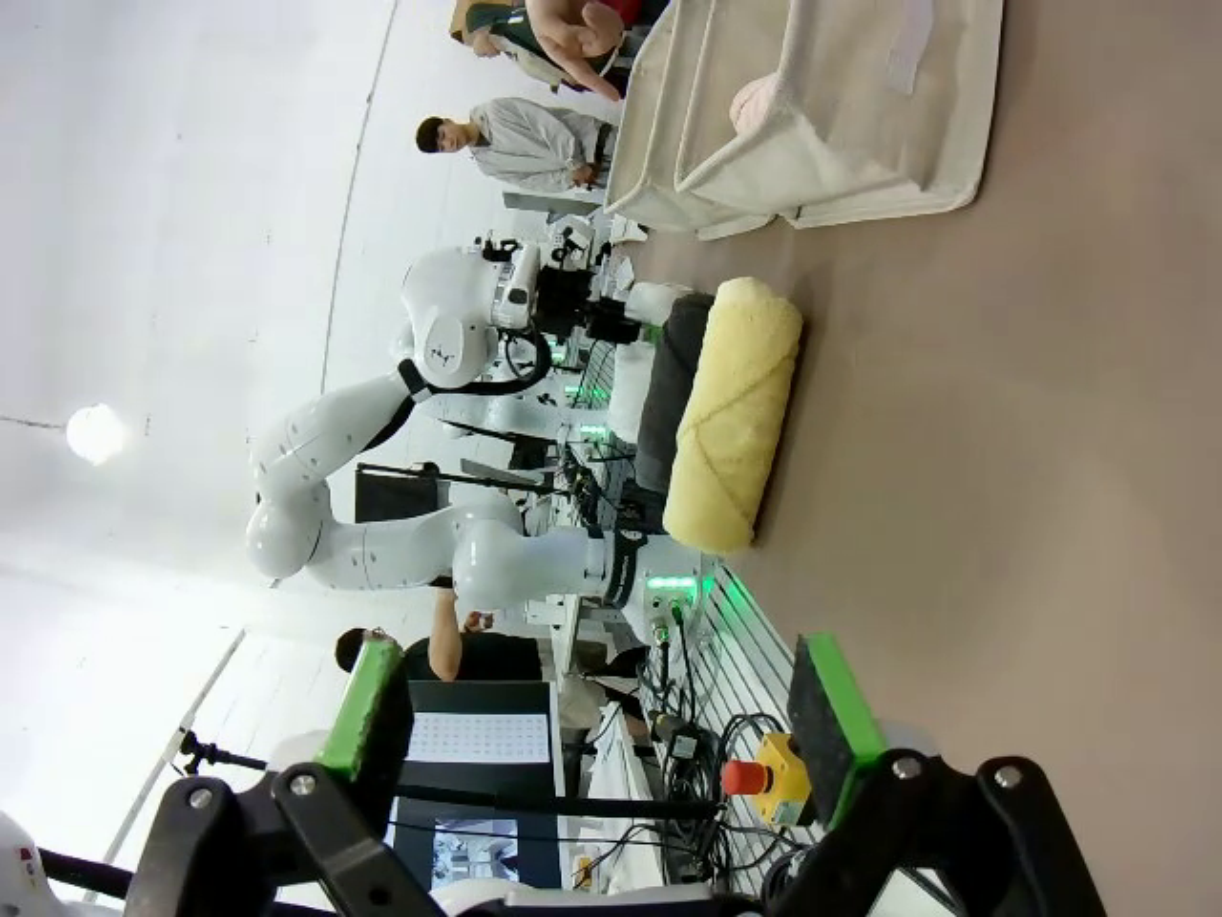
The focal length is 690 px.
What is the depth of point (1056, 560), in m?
0.256
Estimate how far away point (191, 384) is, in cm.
399.4
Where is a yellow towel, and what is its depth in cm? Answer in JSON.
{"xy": [736, 409], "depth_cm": 54.4}
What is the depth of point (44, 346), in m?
3.589
